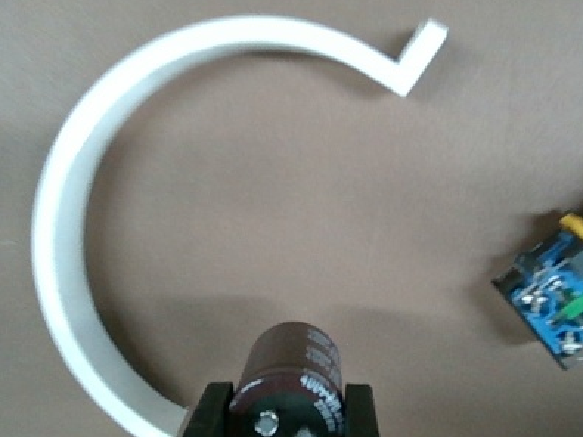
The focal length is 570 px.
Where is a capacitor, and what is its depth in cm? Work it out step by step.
Location: (287, 406)
Edge pixels: (230, 403), (343, 403)
Apparent size = 343 - 230 = 113 px
Physical size: about 2.7 cm
Depth = focal length * physical size / apparent size = 570 * 2.7 / 113 = 13.6 cm
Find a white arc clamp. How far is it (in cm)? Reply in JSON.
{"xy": [130, 400], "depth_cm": 20.5}
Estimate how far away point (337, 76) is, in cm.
21.0
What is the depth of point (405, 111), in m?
0.212
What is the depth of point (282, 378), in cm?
13.7
